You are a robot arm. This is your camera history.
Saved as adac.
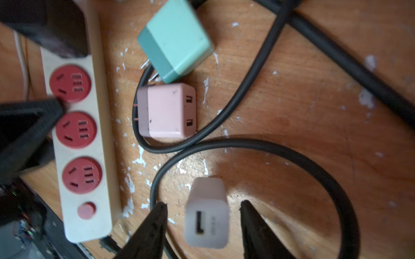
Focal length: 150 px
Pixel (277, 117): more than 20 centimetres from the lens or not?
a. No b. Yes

a

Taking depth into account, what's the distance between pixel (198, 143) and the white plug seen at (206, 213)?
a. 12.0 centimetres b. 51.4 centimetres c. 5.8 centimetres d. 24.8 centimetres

c

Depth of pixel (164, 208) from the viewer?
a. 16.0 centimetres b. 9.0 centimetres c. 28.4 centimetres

b

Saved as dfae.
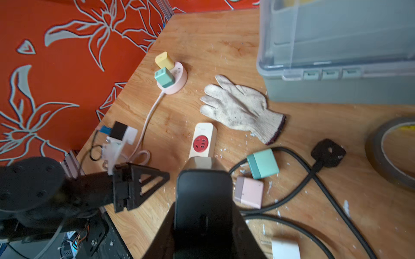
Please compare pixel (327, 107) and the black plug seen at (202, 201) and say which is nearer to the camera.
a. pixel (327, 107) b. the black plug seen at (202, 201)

b

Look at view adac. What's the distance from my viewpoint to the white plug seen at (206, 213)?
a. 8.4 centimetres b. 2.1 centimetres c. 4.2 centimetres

a

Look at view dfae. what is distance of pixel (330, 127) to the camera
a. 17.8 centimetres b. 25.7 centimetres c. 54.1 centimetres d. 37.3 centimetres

b

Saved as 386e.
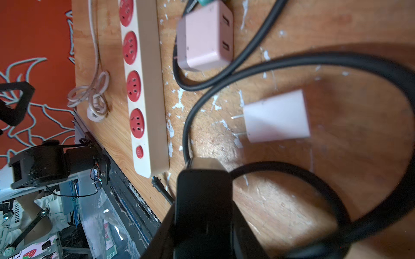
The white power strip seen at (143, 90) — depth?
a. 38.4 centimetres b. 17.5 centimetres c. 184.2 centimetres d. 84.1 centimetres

b

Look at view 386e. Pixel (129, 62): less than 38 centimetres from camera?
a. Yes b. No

a

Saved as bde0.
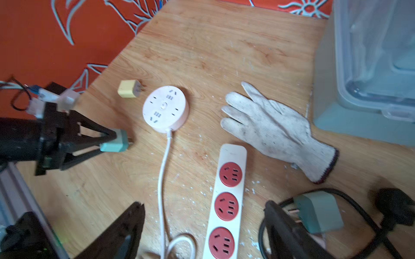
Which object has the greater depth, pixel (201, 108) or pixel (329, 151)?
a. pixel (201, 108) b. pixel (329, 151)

a

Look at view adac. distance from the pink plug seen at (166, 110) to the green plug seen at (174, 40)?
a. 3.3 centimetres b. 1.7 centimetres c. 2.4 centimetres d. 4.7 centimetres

d

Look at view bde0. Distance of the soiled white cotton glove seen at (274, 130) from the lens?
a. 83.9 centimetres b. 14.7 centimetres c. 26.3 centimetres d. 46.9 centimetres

c

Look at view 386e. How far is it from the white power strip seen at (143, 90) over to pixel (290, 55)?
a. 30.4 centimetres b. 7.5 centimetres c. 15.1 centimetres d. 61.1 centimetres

c

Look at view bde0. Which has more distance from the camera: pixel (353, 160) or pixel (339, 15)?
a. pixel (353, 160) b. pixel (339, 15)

a

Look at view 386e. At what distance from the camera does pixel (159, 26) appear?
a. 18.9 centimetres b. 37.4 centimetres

a

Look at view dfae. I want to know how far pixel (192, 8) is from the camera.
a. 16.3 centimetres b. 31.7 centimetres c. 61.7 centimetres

c

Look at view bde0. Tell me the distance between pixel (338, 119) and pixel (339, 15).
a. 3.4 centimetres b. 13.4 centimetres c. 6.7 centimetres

b

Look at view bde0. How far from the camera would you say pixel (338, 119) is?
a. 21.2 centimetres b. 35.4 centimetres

a

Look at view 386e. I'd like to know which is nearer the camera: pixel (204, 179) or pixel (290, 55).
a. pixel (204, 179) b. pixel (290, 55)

a

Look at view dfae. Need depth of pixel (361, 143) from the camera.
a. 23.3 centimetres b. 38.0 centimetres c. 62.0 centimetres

a

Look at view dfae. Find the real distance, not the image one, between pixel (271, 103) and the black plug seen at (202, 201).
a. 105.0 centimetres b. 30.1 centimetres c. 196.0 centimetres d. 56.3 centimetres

b

